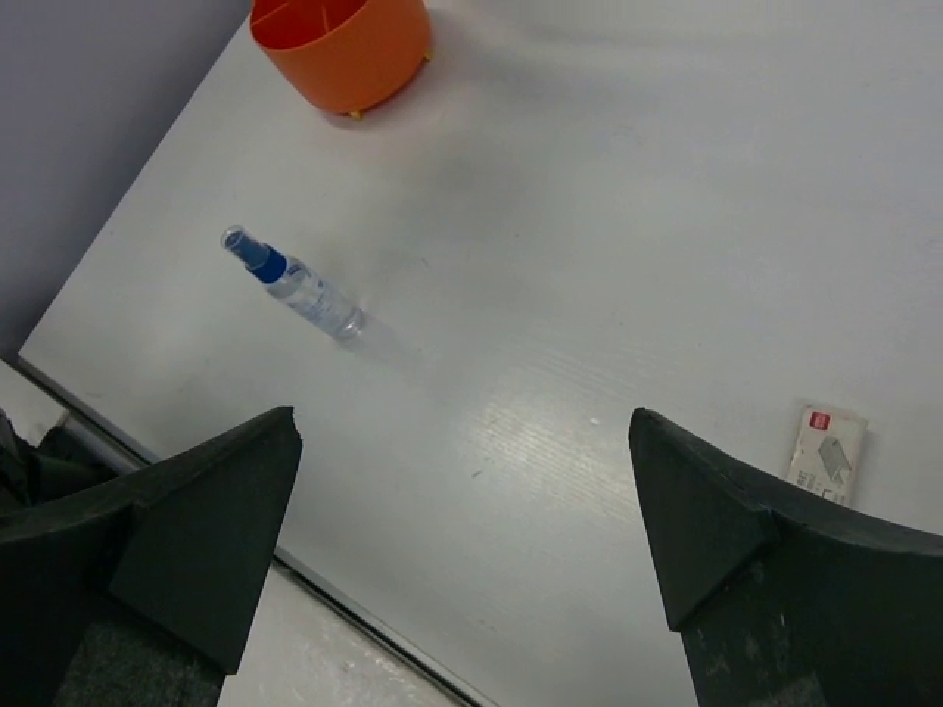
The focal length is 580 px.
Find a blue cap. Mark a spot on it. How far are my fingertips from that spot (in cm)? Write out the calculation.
Where the fingertips would meet: pixel (461, 423), depth ≈ 14.9 cm
Blue cap: pixel (263, 261), depth ≈ 36.8 cm
Forward = object depth - fingertip depth = 36.8 - 14.9 = 21.9 cm
Right of the fingertips ≈ -13.6 cm
Down from the fingertips ≈ -7.5 cm
Total distance = sqrt(forward^2 + right^2 + down^2) = sqrt(21.9^2 + (-13.6)^2 + (-7.5)^2) = 26.8 cm
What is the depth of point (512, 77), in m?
0.502
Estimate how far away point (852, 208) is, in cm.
35.3
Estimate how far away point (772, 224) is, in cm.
36.7
